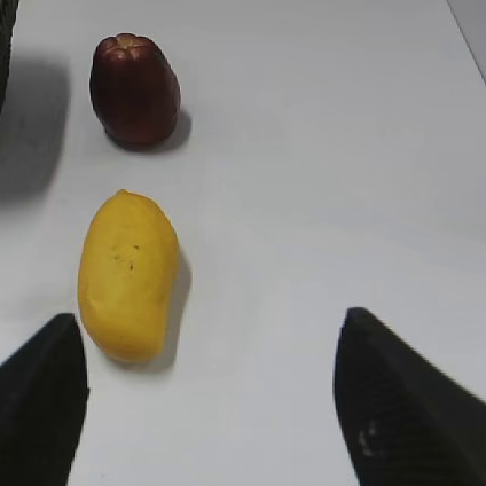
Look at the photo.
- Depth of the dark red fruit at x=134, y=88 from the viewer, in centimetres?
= 45.0
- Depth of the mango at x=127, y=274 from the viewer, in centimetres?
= 34.9
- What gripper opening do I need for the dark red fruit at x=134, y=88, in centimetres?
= 7.5
